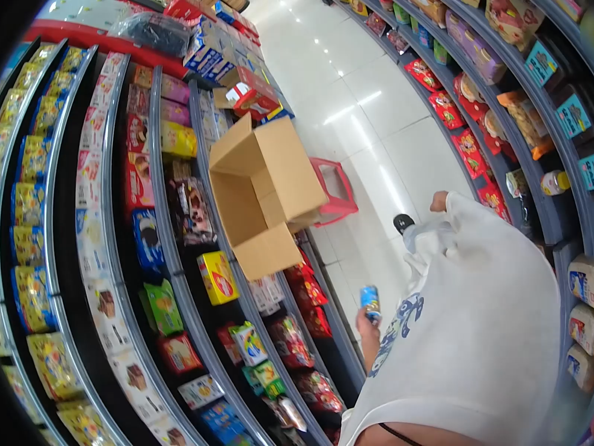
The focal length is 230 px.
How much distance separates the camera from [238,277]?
97.5 centimetres

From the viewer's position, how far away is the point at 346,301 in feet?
4.868

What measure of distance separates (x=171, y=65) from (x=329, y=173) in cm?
135.8

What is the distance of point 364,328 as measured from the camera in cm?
60.4

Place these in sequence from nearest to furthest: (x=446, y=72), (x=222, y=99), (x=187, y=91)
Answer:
(x=446, y=72) → (x=187, y=91) → (x=222, y=99)

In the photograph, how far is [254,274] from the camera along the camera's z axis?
0.904 metres

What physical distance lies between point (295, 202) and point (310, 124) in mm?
1037

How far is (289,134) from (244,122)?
265mm

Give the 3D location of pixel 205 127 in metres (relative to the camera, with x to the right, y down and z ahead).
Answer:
(-0.580, -0.589, 1.257)

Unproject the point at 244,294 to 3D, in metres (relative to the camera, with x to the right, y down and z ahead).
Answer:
(-0.234, 0.314, 0.958)

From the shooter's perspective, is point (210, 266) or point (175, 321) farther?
point (210, 266)

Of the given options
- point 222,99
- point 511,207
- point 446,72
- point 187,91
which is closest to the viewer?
point 511,207

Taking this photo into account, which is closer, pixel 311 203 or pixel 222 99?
pixel 311 203

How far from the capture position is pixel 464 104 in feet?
2.175

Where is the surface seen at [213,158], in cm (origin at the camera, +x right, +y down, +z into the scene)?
(-39.0, -29.4, 98.3)

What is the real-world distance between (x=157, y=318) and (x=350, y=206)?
119.0cm

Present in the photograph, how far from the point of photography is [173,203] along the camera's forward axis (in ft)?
2.996

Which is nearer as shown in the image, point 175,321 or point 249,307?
point 175,321

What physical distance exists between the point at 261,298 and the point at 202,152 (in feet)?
2.615

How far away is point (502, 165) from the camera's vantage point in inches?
24.99

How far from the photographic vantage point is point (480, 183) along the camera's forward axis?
916 mm

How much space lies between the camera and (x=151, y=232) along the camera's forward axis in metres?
0.750

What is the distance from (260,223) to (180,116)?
0.793m
